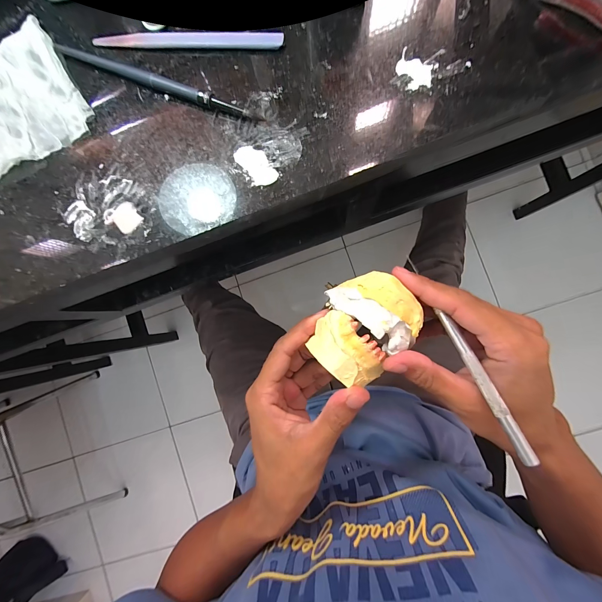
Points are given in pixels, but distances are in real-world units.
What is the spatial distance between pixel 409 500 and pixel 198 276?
1.019 ft

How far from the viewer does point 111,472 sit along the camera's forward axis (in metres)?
0.993

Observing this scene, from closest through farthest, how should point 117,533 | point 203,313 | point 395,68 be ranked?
point 395,68 < point 203,313 < point 117,533

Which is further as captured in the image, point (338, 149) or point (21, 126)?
point (21, 126)

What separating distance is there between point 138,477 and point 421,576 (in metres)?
1.234

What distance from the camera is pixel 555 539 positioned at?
240 mm

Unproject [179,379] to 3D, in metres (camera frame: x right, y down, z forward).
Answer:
(-0.489, 0.319, 1.085)

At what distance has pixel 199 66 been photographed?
189mm

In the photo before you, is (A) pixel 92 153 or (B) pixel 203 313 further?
(B) pixel 203 313

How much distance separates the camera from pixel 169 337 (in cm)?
94.4

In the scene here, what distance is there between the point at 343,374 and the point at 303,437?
54 millimetres

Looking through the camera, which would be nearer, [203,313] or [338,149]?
[338,149]

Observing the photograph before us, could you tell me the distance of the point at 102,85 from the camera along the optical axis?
0.648 ft

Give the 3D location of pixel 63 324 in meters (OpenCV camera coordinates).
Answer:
(-0.290, 0.029, 0.329)

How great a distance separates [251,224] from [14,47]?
0.227 m

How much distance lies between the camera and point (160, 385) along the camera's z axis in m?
1.011

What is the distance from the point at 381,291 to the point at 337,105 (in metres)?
0.127

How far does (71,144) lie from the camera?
0.651 feet

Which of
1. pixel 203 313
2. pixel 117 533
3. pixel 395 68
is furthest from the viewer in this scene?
pixel 117 533

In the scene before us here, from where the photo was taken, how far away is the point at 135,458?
3.430ft

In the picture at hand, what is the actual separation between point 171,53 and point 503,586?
42.1cm

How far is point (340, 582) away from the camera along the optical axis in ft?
0.609

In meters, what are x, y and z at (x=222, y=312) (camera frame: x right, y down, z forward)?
(-0.169, 0.025, 0.583)
